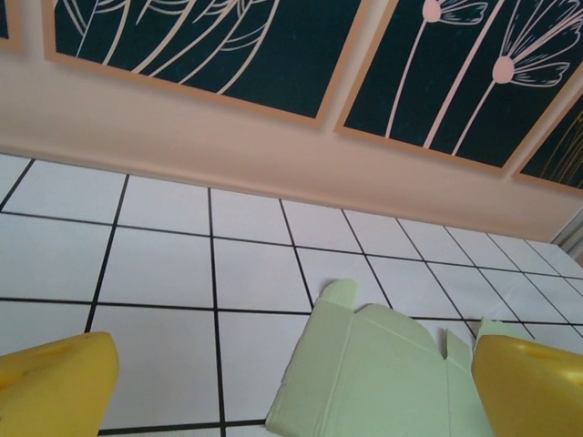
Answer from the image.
Find out if the spot at pixel (x=562, y=25) is farther than 1000 mm from the camera
(yes/no)
no
The spot at pixel (x=204, y=299) is how far from the camera in millimetres?
333 mm
Give me the direct distance from the spot at pixel (x=562, y=25) to the spot at pixel (x=305, y=204). Measure in millimetres.
414 mm
depth of the spot at pixel (x=436, y=421)
Measure in millimetres.
309 mm
What's the camera's distance to the spot at pixel (x=131, y=47) in millimetres?
393 mm
